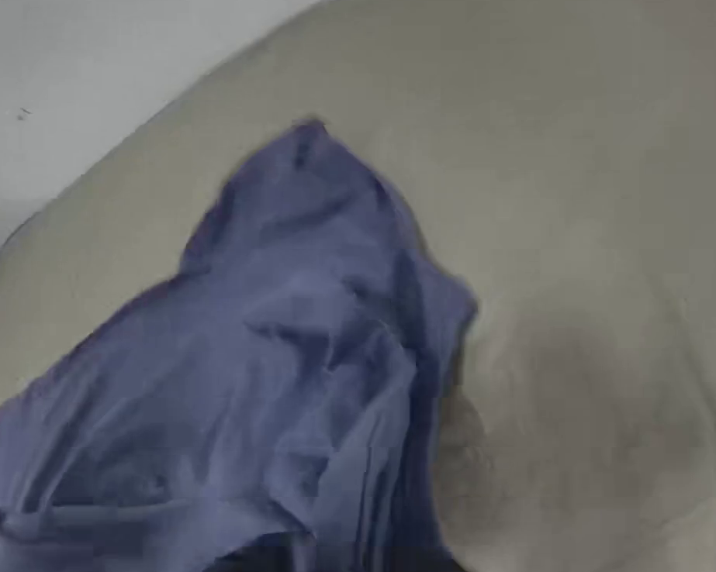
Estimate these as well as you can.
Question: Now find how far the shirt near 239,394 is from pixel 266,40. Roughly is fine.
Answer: Around 88 cm

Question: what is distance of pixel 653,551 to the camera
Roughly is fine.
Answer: Around 16 cm

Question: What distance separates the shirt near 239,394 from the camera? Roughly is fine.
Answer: Around 31 cm

